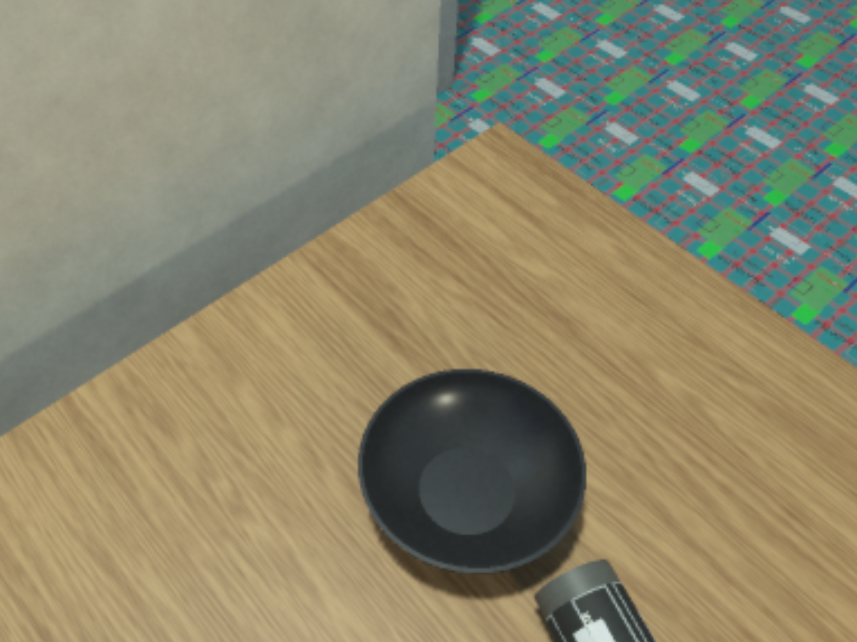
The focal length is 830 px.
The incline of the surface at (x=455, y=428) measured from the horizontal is 34 deg.
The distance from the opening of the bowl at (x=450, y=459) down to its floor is 1.5 inches.
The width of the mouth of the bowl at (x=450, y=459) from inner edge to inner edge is 5.4 inches.
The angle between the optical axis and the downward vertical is 37 deg.
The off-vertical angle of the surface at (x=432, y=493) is 89 deg.
